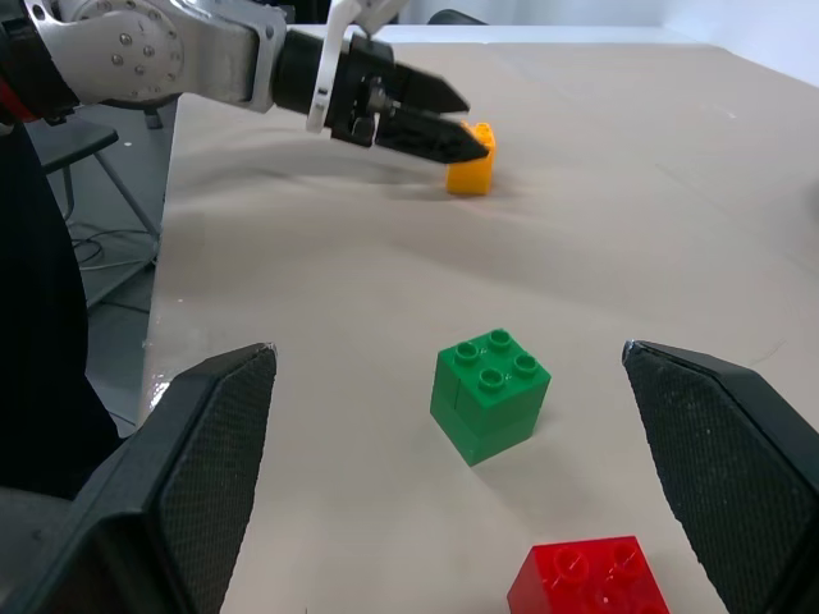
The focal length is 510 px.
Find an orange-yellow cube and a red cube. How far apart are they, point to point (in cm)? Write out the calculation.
Orange-yellow cube: at (472, 173), depth ≈ 34.3 cm
Red cube: at (590, 578), depth ≈ 12.9 cm
Gap in the image plane ≈ 16.1 cm
Depth gap = 34.3 - 12.9 = 21.4 cm
Total distance = sqrt(gap in the image plane^2 + depth gap^2) = sqrt(16.1^2 + 21.4^2) = 26.8 cm
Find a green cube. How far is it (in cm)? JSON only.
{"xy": [490, 395], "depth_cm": 17.5}
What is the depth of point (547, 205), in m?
0.35
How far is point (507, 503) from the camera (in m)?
0.18
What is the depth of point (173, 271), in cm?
27.8
